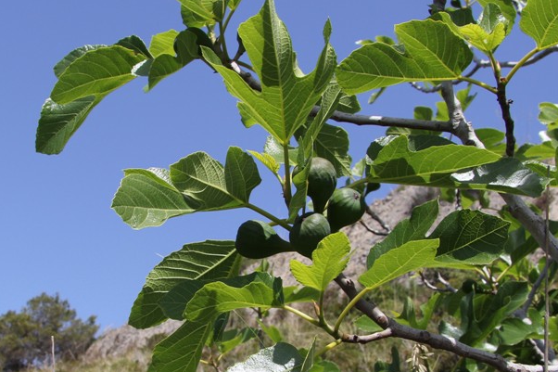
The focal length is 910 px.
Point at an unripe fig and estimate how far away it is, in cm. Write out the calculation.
Location: (320, 182)
Edge pixels: (319, 157), (320, 212)
Span in pixels = √((320 − 319)² + (212 − 157)²) = 55 px
True span ≈ 5.4 cm
Distance = focal length × true span ÷ span in pixels = 910 × 5.4 ÷ 55 = 89.3 cm
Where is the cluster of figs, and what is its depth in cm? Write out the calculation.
Location: (306, 223)
Edge pixels: (243, 256), (353, 188)
Span in pixels = √((353 − 243)² + (256 − 188)²) = 129 px
True span ≈ 12.4 cm
Distance = focal length × true span ÷ span in pixels = 910 × 12.4 ÷ 129 = 87.5 cm
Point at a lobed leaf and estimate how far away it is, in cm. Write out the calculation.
Location: (276, 75)
Edge pixels: (254, 16), (295, 131)
Span in pixels = √((295 − 254)² + (131 − 16)²) = 122 px
True span ≈ 11.1 cm
Distance = focal length × true span ÷ span in pixels = 910 × 11.1 ÷ 122 = 82.8 cm
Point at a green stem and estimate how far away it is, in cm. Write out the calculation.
Location: (286, 174)
Edge pixels: (285, 143), (287, 205)
Span in pixels = √((287 − 285)² + (205 − 143)²) = 62 px
True span ≈ 6.3 cm
Distance = focal length × true span ÷ span in pixels = 910 × 6.3 ÷ 62 = 92.5 cm
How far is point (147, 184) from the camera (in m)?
0.850
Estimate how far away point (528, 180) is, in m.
0.882
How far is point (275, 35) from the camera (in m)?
0.810
